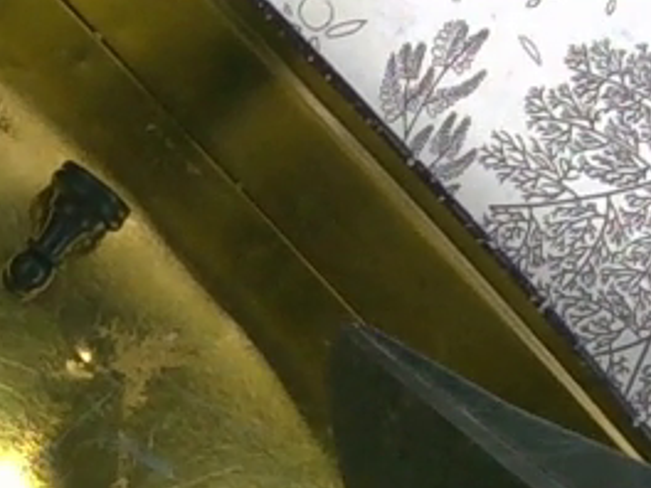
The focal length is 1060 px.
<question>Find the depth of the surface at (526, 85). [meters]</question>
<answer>0.248 m</answer>
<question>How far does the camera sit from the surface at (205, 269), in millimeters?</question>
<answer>203 mm</answer>
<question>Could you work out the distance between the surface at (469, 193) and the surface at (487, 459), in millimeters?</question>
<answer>136 mm</answer>
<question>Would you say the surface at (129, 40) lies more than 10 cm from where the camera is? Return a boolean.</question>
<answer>true</answer>
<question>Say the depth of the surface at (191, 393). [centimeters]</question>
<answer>19.6 cm</answer>
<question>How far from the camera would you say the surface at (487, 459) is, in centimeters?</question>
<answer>10.4 cm</answer>
